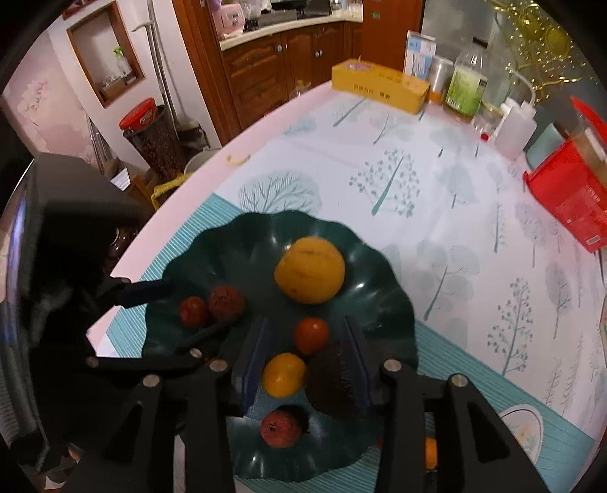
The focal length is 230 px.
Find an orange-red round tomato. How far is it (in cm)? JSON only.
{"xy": [310, 331], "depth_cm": 16.5}
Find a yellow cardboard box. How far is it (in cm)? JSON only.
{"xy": [378, 82], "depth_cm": 31.1}
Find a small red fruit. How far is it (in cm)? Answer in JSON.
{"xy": [281, 430], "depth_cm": 13.6}
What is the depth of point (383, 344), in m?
0.171
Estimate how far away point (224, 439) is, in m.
0.046
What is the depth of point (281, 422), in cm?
14.0
